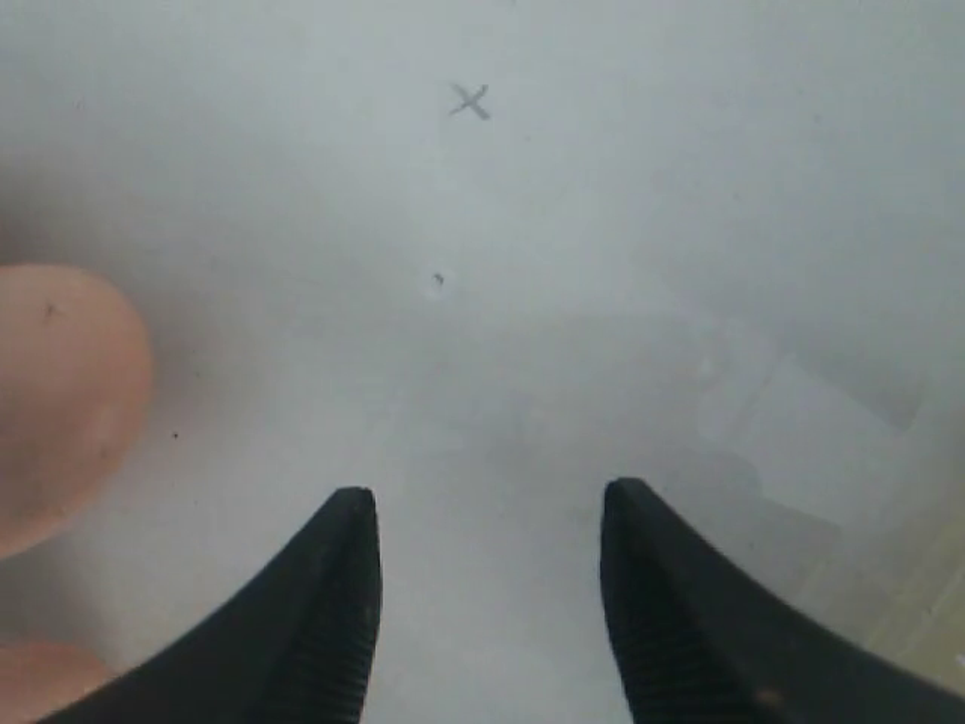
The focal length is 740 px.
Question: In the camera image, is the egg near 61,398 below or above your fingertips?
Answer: above

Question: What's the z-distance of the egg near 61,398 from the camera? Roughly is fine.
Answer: 13cm

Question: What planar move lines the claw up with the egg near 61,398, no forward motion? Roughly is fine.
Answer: 8cm to the left and 2cm up

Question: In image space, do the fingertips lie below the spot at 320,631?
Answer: no

